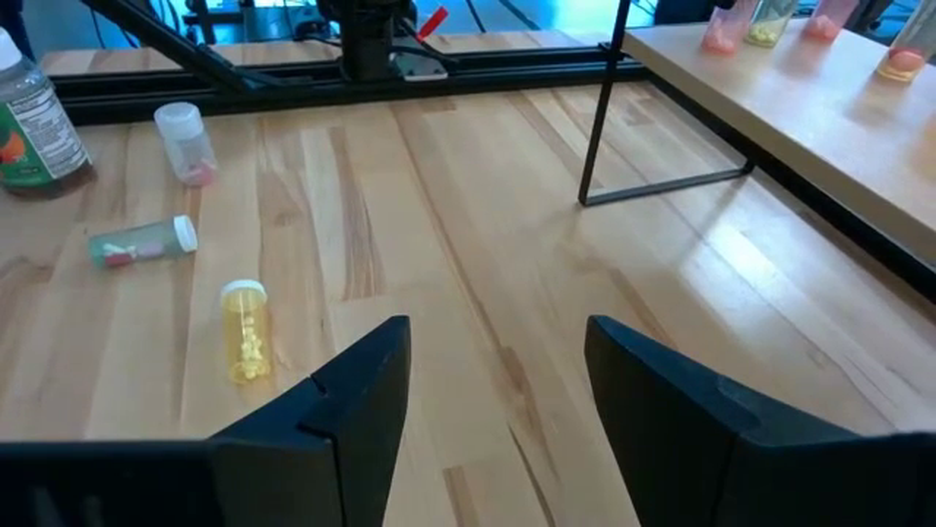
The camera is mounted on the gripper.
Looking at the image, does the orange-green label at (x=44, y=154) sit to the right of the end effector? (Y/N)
N

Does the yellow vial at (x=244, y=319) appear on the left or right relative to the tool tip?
Left

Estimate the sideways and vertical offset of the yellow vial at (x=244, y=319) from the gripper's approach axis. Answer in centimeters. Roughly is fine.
15 centimeters left, 9 centimeters down

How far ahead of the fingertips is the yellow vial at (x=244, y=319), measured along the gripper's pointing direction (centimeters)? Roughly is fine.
17 centimeters

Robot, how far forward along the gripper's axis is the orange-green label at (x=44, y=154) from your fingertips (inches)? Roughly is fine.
10 inches

